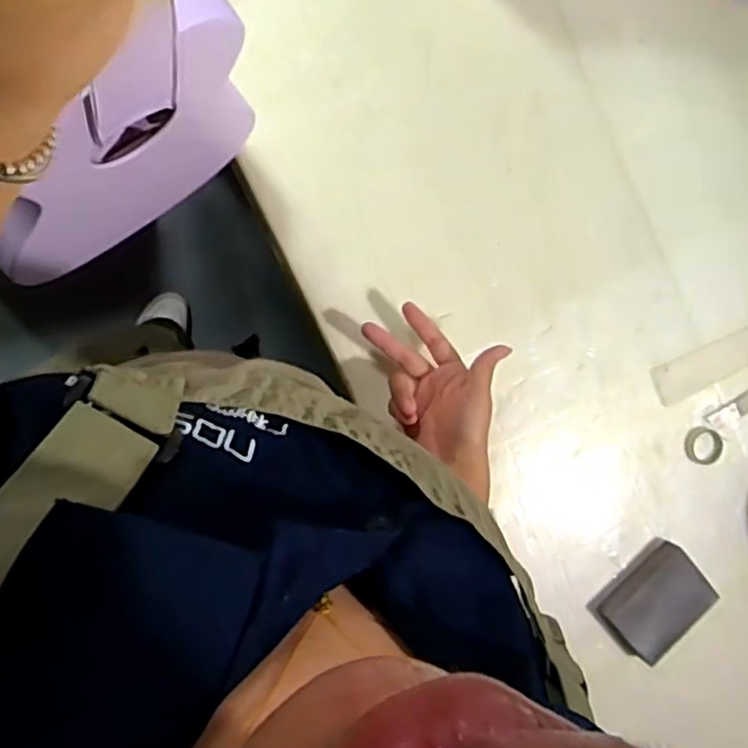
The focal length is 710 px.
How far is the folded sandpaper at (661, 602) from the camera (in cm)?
66.1
